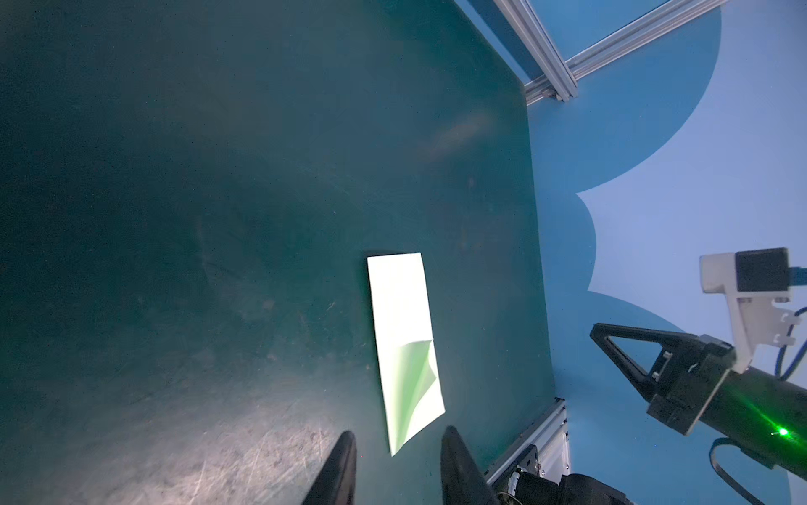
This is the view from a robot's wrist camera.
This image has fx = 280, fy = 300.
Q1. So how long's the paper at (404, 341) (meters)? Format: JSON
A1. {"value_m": 0.19}

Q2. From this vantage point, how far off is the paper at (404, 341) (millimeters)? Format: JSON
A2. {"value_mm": 324}

